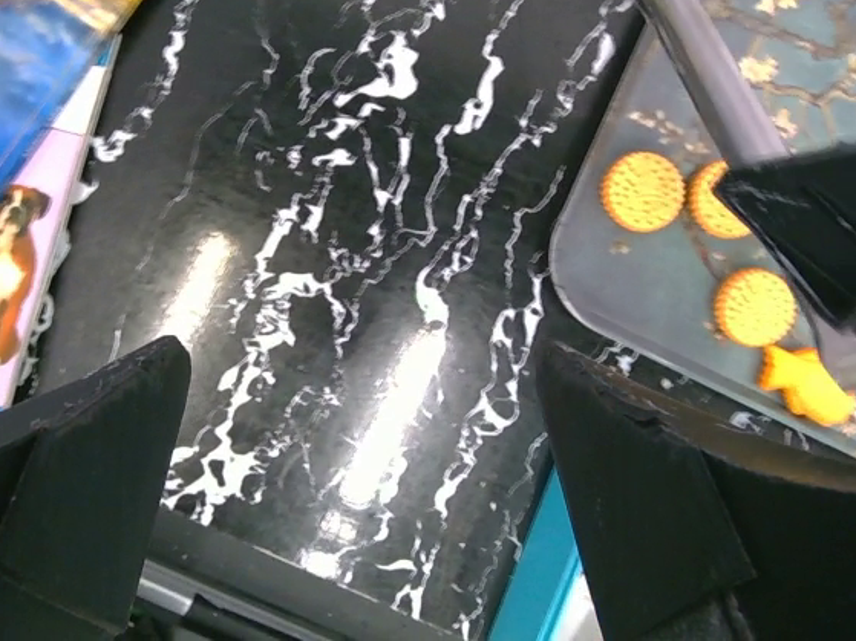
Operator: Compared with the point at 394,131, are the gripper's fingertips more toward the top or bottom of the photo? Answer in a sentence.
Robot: The gripper's fingertips are nearer the bottom of the photo than the point at 394,131.
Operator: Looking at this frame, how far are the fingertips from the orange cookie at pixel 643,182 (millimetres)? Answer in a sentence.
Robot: Distance from the claw tips to the orange cookie at pixel 643,182 is estimated at 271 mm.
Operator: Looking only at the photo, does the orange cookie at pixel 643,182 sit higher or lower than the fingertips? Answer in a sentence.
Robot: The orange cookie at pixel 643,182 is higher in the photo.
